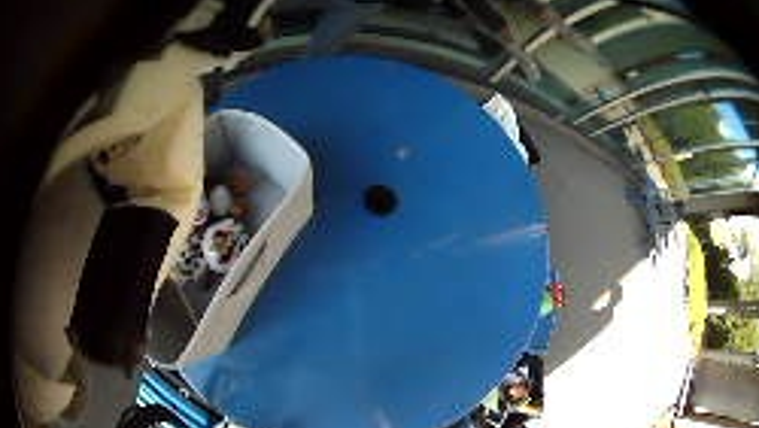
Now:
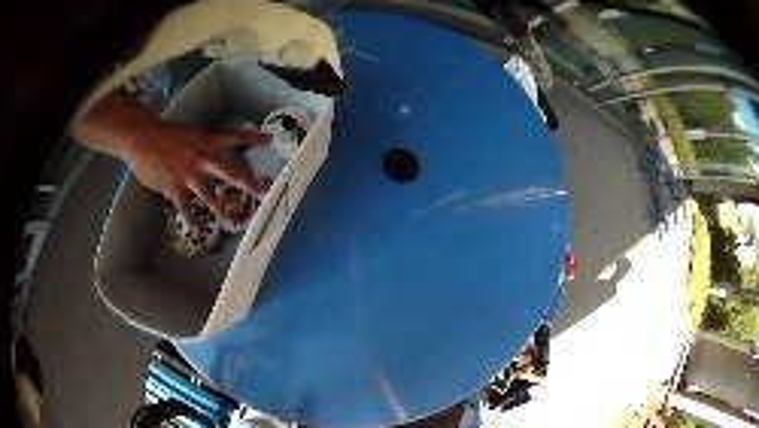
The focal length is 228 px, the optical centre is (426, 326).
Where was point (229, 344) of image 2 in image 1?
[224, 367]
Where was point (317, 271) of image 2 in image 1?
[302, 299]
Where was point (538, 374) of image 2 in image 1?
[535, 406]
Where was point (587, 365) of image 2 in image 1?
[587, 396]
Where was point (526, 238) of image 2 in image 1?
[504, 268]
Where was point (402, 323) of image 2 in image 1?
[381, 349]
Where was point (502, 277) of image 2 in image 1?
[481, 306]
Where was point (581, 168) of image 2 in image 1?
[568, 201]
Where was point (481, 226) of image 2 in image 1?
[457, 258]
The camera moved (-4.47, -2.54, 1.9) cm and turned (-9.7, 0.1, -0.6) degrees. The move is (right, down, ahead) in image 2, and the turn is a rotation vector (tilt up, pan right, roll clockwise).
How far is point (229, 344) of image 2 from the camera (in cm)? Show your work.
Match in image 1: (224, 367)
Lens distortion: too large to triangulate
Depth ≈ 31.7 cm
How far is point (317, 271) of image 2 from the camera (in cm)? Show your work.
Match in image 1: (302, 299)
Lens distortion: too large to triangulate
Depth ≈ 36.0 cm
